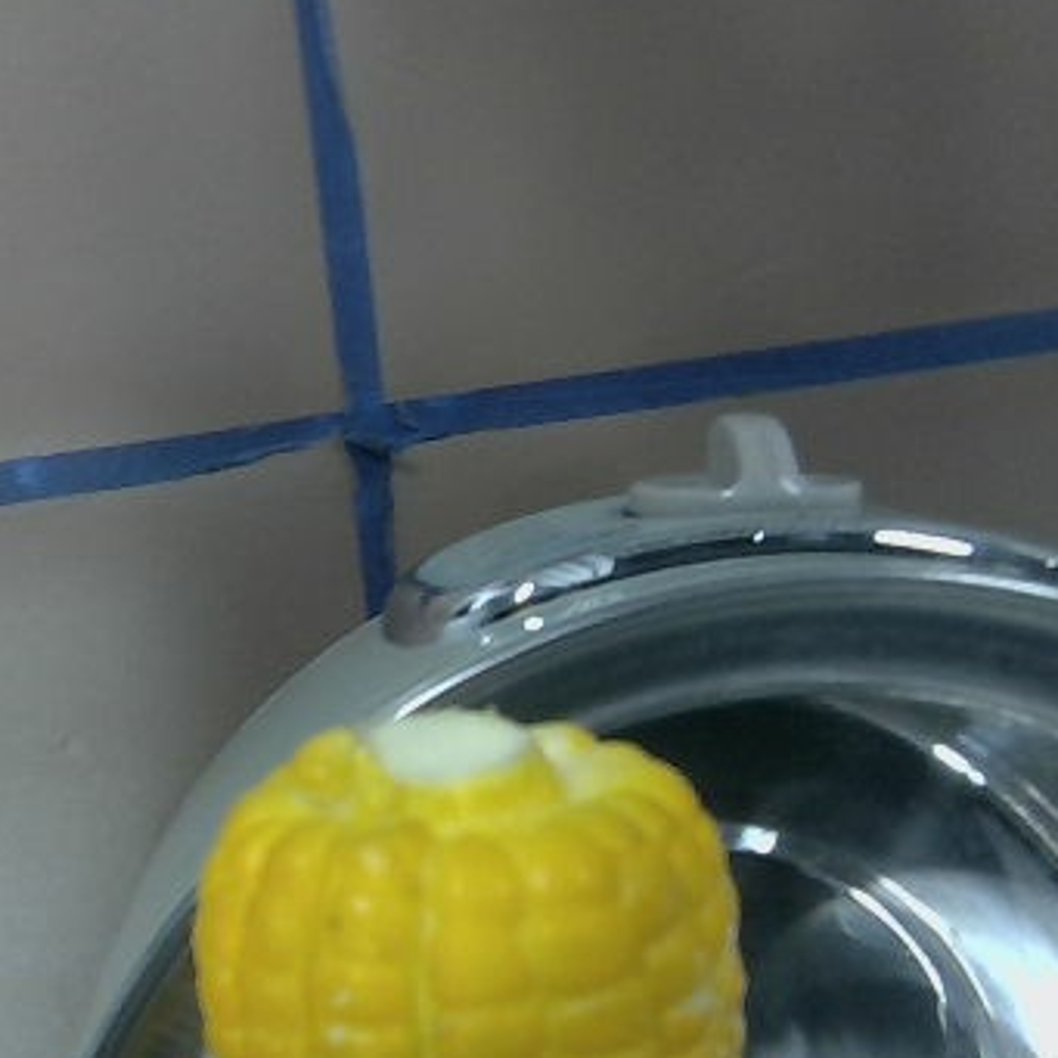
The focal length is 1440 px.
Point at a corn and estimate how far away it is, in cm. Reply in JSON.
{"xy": [463, 932], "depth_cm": 11.2}
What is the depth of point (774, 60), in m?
0.31
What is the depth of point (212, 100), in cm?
31.2
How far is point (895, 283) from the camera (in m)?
0.32
